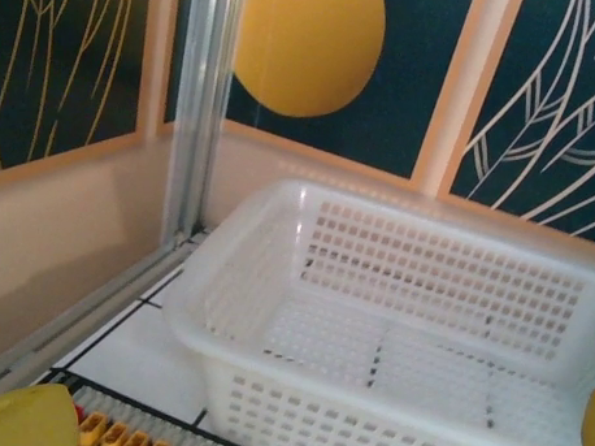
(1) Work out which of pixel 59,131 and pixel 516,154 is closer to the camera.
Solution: Pixel 59,131
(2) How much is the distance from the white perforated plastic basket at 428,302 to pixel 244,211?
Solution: ~202 mm
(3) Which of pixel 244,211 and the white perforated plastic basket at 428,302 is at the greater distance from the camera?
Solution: The white perforated plastic basket at 428,302
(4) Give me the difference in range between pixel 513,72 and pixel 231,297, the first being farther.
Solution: ~106 mm
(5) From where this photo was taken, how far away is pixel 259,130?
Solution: ~571 mm
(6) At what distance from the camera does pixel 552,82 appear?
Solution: ~460 mm
